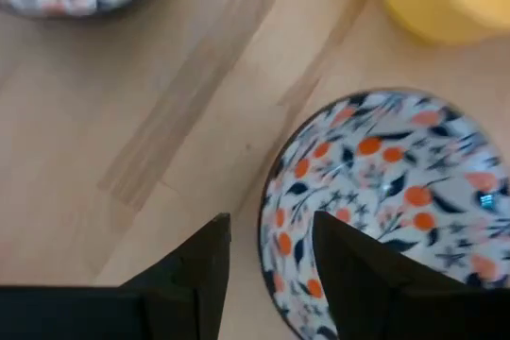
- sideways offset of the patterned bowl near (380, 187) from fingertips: 67 mm right
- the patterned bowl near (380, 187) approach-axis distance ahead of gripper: 60 mm
